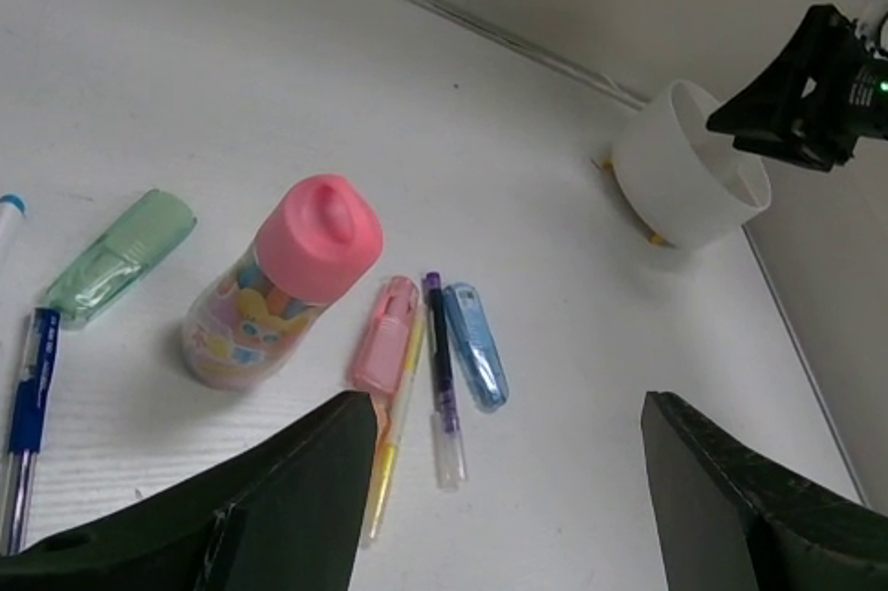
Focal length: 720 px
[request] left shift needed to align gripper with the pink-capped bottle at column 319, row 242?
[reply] Yep.
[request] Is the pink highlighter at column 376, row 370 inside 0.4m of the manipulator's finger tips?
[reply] Yep.
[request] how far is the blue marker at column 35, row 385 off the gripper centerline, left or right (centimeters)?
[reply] 19.0cm left.
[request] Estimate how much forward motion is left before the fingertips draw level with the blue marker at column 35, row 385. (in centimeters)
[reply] 7.7cm.
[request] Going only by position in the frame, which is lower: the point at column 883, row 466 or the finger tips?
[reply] The point at column 883, row 466.
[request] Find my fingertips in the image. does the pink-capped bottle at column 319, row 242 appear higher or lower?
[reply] Higher.
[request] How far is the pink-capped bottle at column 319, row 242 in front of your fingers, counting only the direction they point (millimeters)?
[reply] 108mm.
